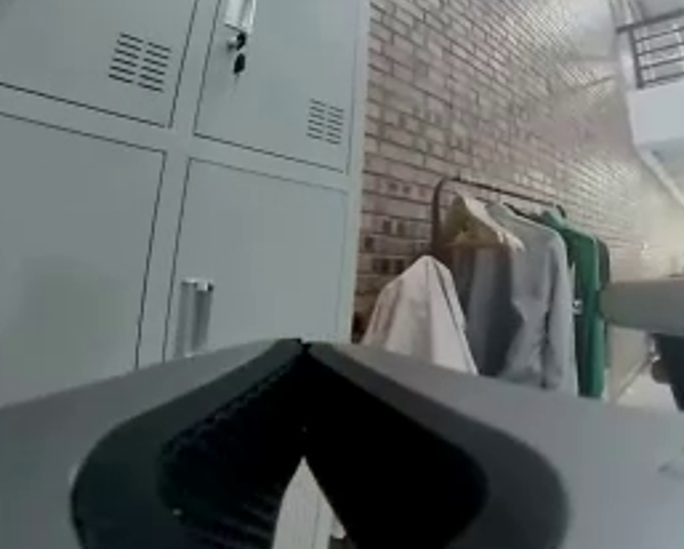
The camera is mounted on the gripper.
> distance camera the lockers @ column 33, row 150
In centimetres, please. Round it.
36 centimetres.
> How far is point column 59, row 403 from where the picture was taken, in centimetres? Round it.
7 centimetres.
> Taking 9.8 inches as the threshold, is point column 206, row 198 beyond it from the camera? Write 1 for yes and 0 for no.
1
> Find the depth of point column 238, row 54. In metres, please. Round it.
0.51 metres.
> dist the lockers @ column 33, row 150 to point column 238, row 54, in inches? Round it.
12 inches.
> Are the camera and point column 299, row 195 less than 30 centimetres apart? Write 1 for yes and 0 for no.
0
